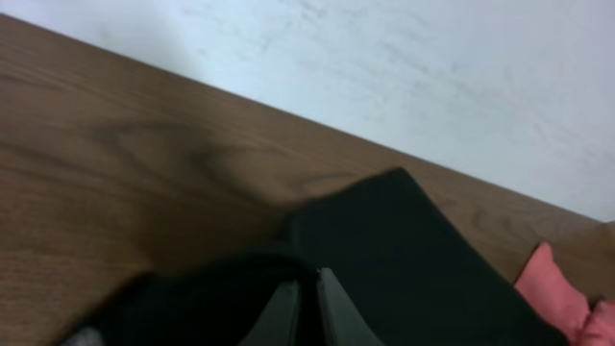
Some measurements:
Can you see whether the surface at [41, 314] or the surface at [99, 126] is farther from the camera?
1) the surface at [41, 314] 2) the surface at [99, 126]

2) the surface at [99, 126]

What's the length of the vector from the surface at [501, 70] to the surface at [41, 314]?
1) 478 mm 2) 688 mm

1) 478 mm

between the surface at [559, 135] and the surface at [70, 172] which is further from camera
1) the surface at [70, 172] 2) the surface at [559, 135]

2) the surface at [559, 135]

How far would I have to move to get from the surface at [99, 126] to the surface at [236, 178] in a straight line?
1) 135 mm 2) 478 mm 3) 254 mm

1) 135 mm

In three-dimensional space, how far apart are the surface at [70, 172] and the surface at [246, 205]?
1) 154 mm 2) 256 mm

1) 154 mm

